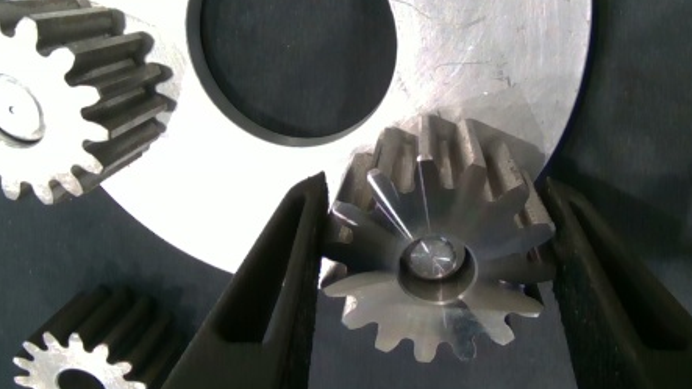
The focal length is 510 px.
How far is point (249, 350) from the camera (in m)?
0.074
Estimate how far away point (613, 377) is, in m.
0.081
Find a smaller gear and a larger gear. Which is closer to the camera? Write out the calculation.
Smaller gear: at (94, 378), depth ≈ 15.8 cm
Larger gear: at (38, 77), depth ≈ 10.0 cm
Depths: 10.0 < 15.8
Closer: larger gear
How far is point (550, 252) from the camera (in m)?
0.109
